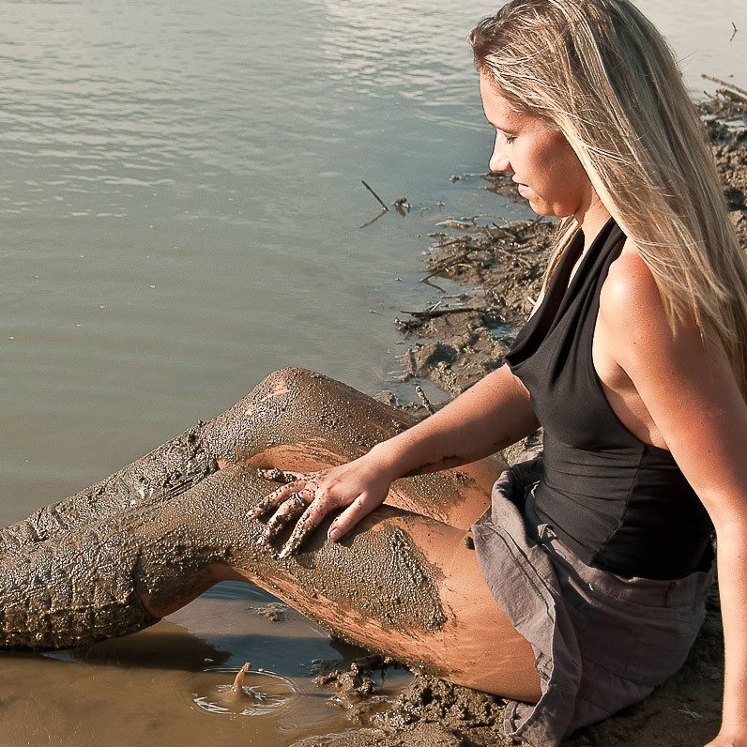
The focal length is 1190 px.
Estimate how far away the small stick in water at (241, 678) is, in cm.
329.1
